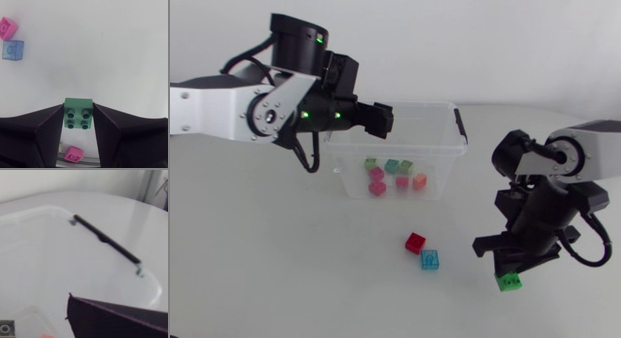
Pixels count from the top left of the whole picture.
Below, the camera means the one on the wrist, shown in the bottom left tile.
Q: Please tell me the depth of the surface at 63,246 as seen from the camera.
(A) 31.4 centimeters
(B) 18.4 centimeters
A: (A) 31.4 centimeters
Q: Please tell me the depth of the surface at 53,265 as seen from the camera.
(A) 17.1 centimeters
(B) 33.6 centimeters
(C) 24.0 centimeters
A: (B) 33.6 centimeters
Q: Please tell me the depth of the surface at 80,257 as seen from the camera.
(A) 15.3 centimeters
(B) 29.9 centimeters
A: (B) 29.9 centimeters
